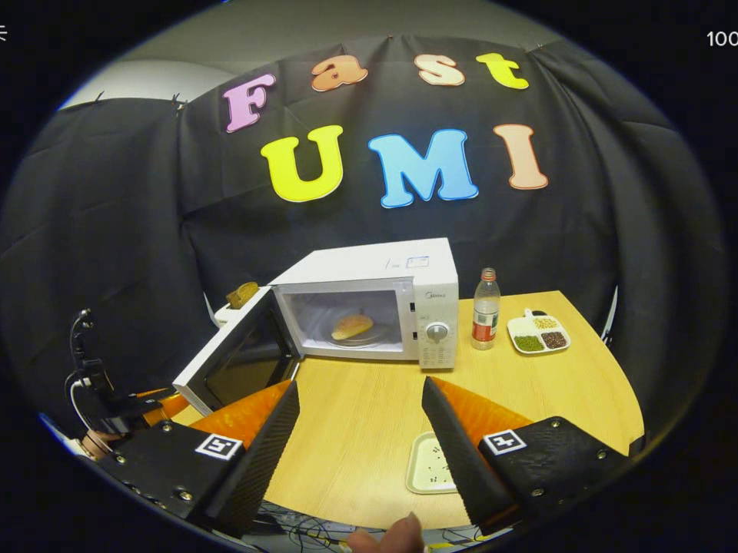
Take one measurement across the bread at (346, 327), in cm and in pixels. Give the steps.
Physical size ≈ 11.7 cm
Opposite edges: (331, 334), (370, 318)
Size in pixels = sqrt((370 - 331)^2 + (334 - 318)^2) = 42 px
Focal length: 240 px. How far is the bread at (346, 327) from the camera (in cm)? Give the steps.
Depth = focal length * physical size / size in pixels = 240 * 11.7 / 42 = 66.9 cm
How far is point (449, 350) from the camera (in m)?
0.450
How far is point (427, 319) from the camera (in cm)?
43.3
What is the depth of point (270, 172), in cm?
80.7
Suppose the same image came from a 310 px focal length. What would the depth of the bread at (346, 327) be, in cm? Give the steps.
Depth = focal length * physical size / size in pixels = 310 * 11.7 / 42 = 86.4 cm
